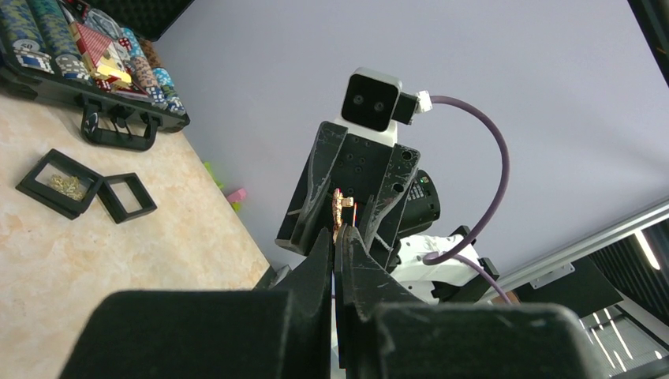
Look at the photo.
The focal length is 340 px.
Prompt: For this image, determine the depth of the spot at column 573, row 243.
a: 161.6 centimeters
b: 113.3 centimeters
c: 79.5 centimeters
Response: c

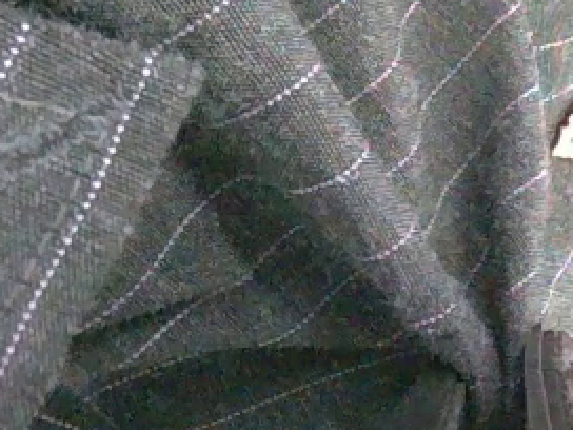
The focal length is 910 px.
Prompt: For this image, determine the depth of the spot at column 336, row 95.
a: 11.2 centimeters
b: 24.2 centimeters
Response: a

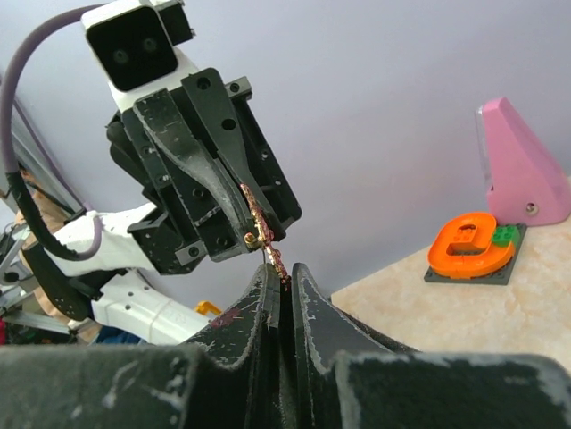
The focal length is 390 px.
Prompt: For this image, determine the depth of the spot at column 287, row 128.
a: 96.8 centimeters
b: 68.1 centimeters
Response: b

